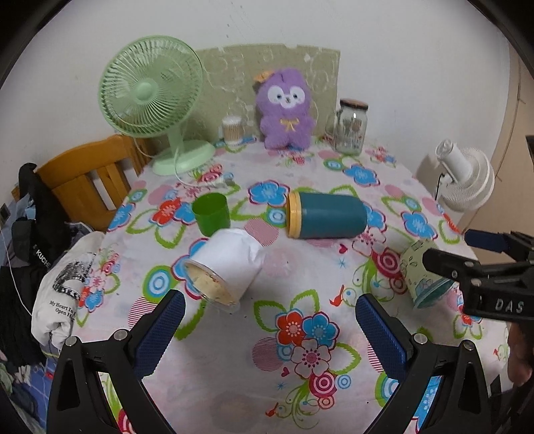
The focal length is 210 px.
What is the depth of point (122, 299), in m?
0.221
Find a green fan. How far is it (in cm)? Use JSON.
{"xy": [151, 85], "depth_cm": 24.2}
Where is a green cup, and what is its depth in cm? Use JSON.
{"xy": [210, 208], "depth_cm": 29.6}
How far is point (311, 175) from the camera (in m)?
0.405
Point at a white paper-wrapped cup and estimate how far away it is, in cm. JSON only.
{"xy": [227, 264], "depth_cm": 18.8}
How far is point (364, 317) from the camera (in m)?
0.096
